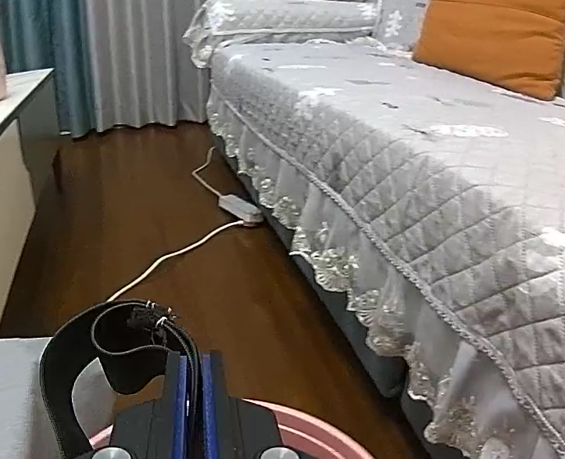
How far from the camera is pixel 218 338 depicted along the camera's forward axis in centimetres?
85.4

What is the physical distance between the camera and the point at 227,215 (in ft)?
4.341

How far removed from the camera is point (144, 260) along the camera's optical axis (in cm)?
109.0

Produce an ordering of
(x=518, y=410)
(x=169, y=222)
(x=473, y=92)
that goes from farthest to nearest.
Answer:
(x=169, y=222)
(x=473, y=92)
(x=518, y=410)

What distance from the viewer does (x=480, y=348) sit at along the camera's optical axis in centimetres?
44.0

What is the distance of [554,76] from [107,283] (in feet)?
3.680

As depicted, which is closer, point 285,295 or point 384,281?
point 384,281

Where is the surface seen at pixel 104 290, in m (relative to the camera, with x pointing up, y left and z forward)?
(-0.129, 0.377, 0.966)

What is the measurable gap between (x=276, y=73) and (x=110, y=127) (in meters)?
1.329

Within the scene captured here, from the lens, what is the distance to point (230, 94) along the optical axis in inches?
52.58

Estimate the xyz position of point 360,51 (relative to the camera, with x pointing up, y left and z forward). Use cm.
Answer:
(58.0, -27.2, 149.2)

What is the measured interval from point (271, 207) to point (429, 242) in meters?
0.574

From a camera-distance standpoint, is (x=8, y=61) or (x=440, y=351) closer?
(x=440, y=351)

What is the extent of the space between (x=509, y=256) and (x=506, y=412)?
0.144 m

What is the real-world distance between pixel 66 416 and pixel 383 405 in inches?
27.26

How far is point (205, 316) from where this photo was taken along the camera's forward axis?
91.6 cm

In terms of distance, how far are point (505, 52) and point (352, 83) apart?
1.437ft

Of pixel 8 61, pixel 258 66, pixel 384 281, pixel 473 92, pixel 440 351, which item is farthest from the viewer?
pixel 8 61

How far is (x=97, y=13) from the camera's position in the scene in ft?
6.067

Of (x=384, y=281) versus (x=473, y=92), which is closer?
(x=384, y=281)

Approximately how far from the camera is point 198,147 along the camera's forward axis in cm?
188.8

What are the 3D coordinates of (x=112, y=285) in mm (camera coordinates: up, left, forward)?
(-122, 367, 988)

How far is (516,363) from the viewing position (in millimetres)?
385
